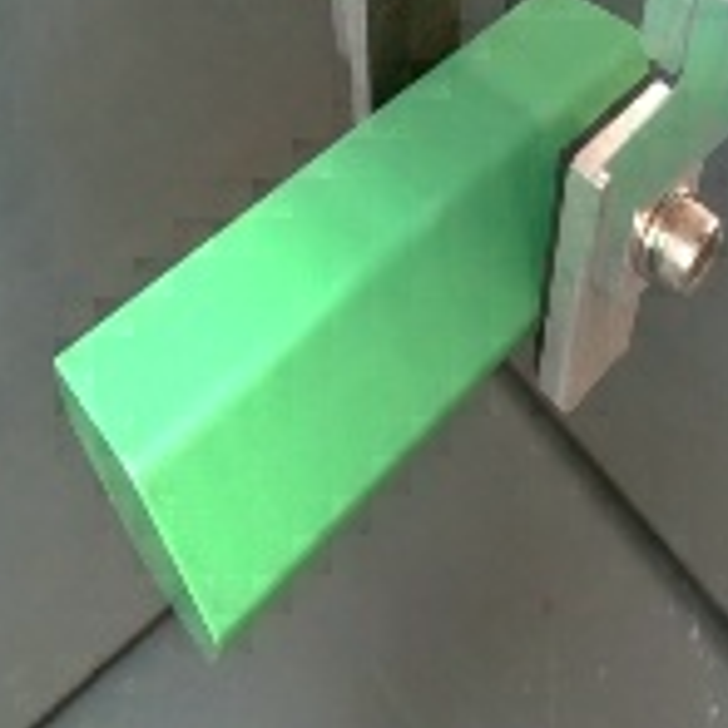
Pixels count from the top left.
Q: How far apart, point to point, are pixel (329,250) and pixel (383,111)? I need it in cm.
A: approx 2.7 centimetres
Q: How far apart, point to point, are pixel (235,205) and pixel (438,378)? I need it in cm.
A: approx 18.9 centimetres
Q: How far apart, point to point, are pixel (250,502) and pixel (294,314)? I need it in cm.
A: approx 2.1 centimetres
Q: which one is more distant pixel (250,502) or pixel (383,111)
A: My answer is pixel (383,111).
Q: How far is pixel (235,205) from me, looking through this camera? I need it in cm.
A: About 30.1 centimetres.
